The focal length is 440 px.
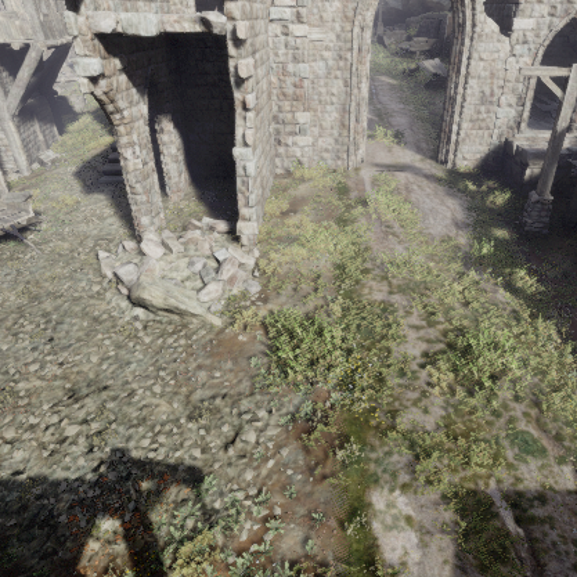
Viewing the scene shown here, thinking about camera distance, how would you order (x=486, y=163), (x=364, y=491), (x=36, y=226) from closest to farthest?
1. (x=364, y=491)
2. (x=36, y=226)
3. (x=486, y=163)

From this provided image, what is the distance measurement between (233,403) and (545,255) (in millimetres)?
9578

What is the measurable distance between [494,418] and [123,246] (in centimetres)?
1051

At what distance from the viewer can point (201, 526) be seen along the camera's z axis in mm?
7067

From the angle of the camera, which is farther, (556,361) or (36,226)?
(36,226)

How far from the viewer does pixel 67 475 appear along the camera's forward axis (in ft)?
26.2

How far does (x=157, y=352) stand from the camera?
33.1 ft

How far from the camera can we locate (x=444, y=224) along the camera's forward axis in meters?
13.4

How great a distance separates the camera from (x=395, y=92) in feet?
81.8

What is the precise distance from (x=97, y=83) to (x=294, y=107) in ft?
23.7

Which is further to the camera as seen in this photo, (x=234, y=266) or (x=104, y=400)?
(x=234, y=266)

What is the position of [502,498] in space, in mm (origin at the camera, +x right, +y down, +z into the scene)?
(3403, 3301, 6994)

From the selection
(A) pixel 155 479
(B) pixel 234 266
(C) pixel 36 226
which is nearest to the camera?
(A) pixel 155 479

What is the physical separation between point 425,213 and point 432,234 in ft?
4.08

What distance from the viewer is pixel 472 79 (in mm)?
15057

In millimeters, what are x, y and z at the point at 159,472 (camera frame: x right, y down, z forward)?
(-2123, 3058, 7873)

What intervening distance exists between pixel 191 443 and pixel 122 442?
1246mm

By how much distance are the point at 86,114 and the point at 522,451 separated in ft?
99.9

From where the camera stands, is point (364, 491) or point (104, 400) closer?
point (364, 491)

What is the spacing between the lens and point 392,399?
8.49m

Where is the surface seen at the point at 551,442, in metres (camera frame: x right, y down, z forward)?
(4.63, 2.68, 7.64)

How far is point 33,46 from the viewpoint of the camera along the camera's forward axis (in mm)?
17793

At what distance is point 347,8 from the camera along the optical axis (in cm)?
1419
